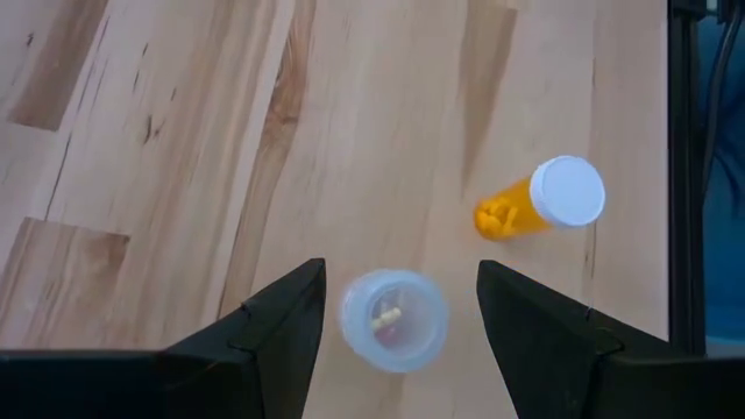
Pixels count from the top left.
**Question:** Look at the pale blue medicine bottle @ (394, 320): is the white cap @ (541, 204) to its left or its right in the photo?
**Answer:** right

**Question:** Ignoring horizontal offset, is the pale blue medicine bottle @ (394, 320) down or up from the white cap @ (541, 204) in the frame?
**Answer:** down

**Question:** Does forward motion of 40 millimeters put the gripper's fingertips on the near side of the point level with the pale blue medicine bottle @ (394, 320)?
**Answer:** yes

